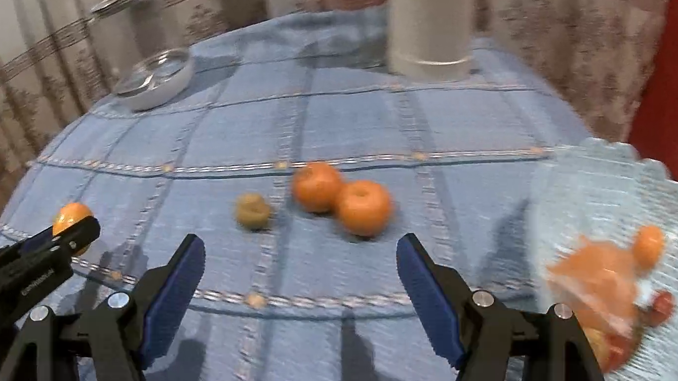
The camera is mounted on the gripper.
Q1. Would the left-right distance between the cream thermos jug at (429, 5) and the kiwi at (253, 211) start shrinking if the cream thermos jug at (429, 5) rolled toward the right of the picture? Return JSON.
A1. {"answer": "no"}

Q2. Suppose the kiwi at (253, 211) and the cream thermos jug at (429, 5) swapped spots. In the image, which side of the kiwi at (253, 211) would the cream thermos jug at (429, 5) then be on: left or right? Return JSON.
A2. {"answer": "left"}

